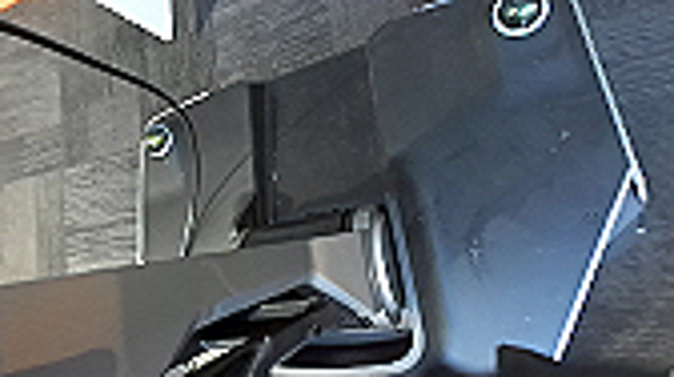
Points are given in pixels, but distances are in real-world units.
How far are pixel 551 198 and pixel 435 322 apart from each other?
0.583 feet

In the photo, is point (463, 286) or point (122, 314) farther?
point (463, 286)

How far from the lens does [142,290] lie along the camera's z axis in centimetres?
13.2

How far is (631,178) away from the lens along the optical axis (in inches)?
13.22

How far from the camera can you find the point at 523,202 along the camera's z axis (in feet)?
1.205

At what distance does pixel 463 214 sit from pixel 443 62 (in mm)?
189

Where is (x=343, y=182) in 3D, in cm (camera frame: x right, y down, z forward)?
(2.2, -1.3, 48.0)

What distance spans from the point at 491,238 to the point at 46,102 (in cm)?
100.9

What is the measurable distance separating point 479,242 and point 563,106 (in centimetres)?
16.9

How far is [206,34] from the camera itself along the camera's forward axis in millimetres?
691

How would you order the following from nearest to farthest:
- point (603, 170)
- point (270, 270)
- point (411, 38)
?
1. point (270, 270)
2. point (603, 170)
3. point (411, 38)

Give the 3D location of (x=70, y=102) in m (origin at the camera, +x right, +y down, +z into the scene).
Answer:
(-0.593, -0.207, 0.803)

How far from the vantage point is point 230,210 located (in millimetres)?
514

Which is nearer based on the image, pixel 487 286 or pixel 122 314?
pixel 122 314

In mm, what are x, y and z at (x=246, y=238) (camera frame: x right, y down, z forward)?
(-93, 54, 404)

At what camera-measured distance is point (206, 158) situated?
0.552 m

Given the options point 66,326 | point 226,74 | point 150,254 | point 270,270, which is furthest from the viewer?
point 226,74

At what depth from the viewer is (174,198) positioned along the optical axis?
564mm

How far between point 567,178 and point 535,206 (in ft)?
0.137

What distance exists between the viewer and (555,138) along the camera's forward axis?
1.201ft

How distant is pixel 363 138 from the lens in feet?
1.594

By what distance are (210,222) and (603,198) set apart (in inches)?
19.08

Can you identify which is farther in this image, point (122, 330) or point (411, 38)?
point (411, 38)
